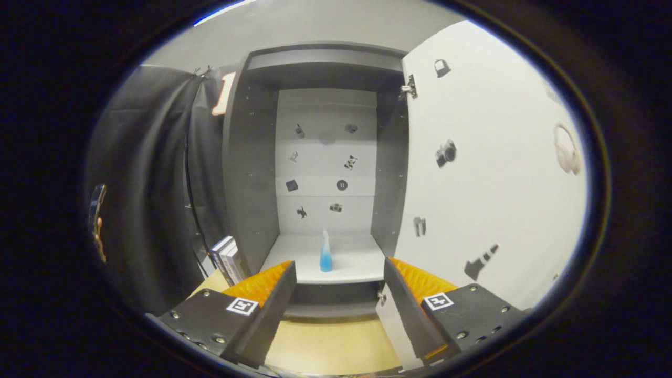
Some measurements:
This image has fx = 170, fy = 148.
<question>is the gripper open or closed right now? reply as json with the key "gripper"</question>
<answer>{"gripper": "open"}</answer>
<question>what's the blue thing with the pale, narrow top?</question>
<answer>it looks like a small bottle.</answer>
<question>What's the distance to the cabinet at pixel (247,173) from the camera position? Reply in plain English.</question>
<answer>0.341 metres or so.</answer>
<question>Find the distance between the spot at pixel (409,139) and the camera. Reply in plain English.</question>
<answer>0.308 metres from the camera.</answer>
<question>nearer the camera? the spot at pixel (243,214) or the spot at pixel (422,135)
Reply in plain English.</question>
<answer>It looks like the spot at pixel (422,135) is nearer.</answer>
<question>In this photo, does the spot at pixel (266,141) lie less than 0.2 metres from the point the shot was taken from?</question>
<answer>no</answer>
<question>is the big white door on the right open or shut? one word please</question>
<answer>open</answer>
